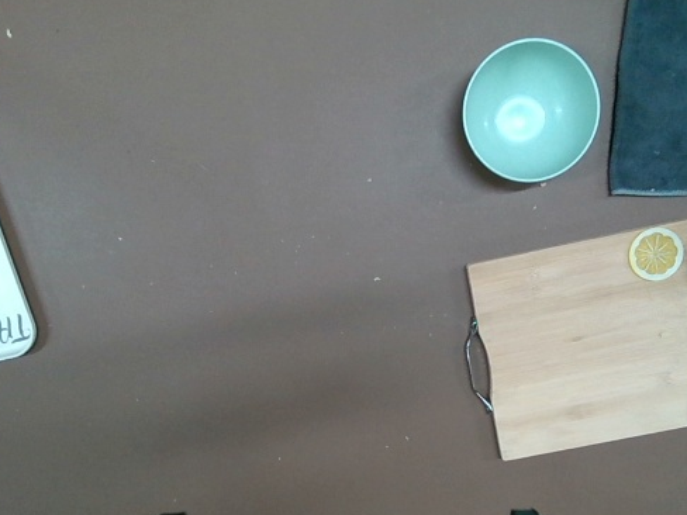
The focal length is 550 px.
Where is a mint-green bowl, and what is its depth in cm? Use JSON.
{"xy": [532, 94], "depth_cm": 56.1}
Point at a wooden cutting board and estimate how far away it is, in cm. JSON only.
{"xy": [589, 344], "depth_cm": 61.2}
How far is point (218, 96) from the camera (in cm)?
57.5
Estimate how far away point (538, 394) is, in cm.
62.5
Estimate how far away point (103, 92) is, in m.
0.58
